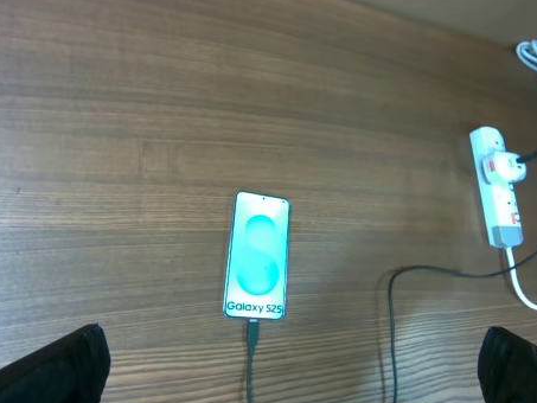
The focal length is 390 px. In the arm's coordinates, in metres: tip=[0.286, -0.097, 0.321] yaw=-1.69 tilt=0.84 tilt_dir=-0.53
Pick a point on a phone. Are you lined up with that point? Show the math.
Phone: at (257, 255)
Going straight down, the gripper lands at: (163, 332)
Gap right in the picture ≈ 0.095 m
Gap up in the picture ≈ 0.085 m
Picture right, in the arm's axes = (cos(yaw), sin(yaw)) = (cos(-1.69), sin(-1.69)) = (-0.119, -0.993)
Picture up, in the arm's axes = (-sin(yaw), cos(yaw)) = (0.993, -0.119)
Move = gap right · picture right + gap up · picture up = 0.095 · (-0.119, -0.993) + 0.085 · (0.993, -0.119) = (0.073, -0.104) m
Target = tip + move = (0.286, -0.097) + (0.073, -0.104) = (0.359, -0.201) m
Length of the move = √(0.073² + (-0.104)²) = 0.127 m
Lined up (within 0.02 m)? 0.127 ≥ 0.02, so no
